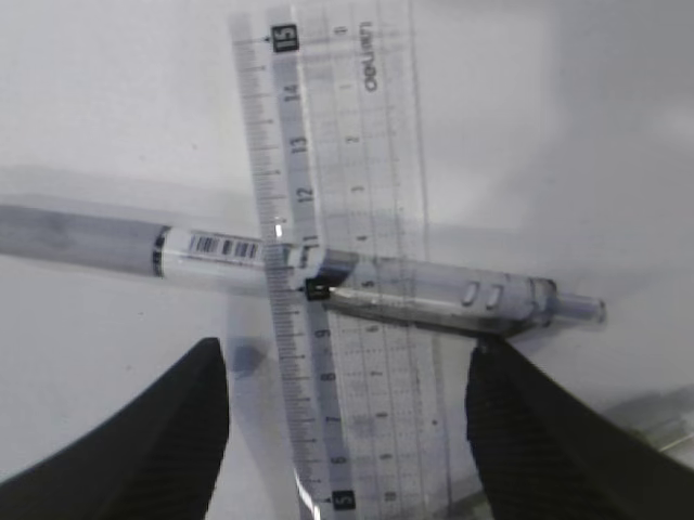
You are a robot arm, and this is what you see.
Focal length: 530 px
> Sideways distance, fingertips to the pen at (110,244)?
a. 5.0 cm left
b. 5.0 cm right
a
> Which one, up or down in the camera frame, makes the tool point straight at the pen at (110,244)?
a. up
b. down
a
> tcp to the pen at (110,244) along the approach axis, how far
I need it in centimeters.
0.5 cm.
